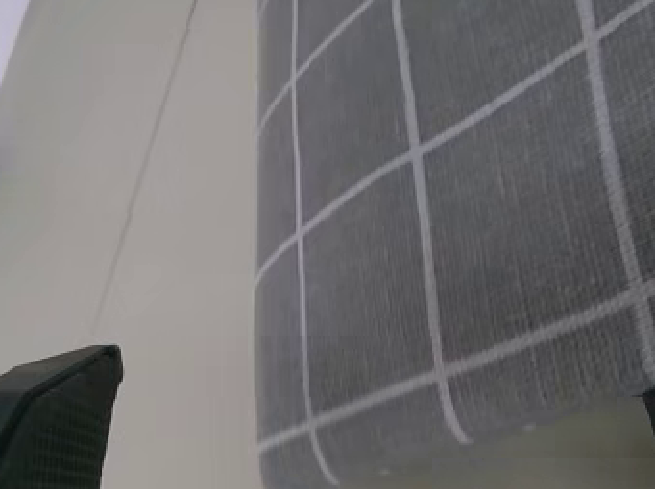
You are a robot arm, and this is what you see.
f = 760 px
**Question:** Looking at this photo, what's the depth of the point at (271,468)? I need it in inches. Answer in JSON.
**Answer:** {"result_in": 5.8}

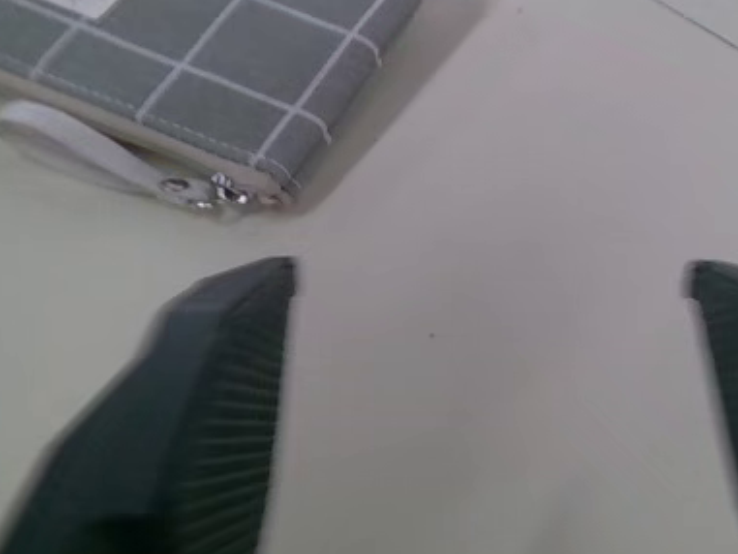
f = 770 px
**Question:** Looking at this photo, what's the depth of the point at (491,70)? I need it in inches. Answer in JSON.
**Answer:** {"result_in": 10.1}

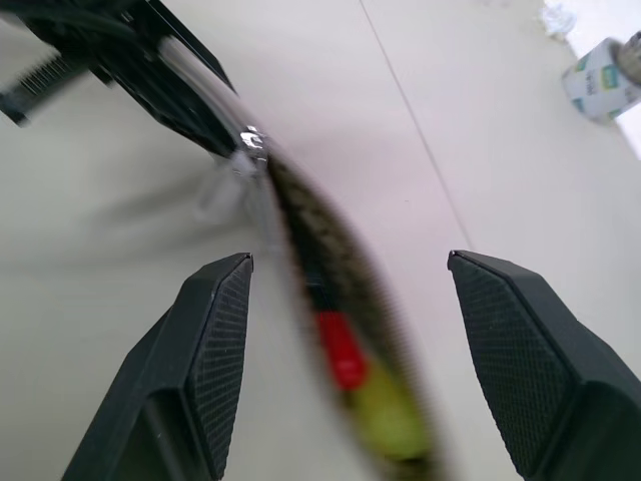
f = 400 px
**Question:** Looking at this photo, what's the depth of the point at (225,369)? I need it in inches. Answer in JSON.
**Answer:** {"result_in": 2.9}

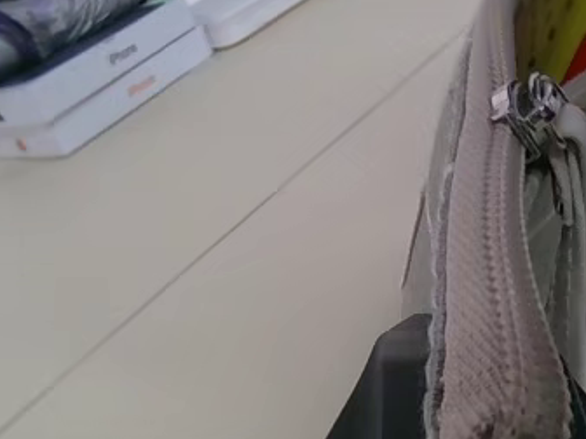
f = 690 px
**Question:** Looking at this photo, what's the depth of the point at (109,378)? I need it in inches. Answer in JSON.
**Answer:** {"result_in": 10.6}

